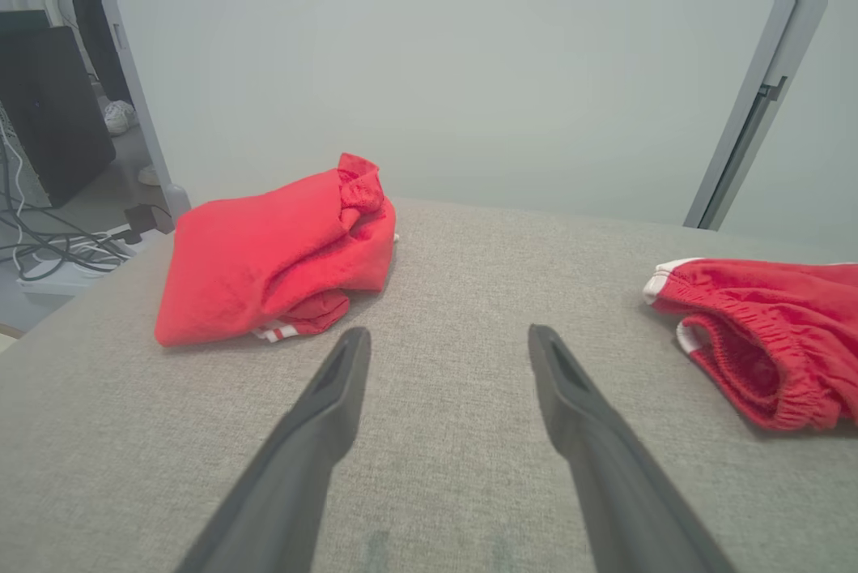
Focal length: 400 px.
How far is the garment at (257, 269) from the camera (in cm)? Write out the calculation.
Real span ≈ 15.0 cm
Edge pixels: (161, 304), (394, 220)
Span in pixels = sqrt((394 - 161)^2 + (304 - 220)^2) = 248 px
Distance = focal length * real span / span in pixels = 400 * 15.0 / 248 = 24.2 cm
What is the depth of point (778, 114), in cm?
59.3
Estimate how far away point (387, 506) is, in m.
0.165
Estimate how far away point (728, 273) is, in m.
0.241
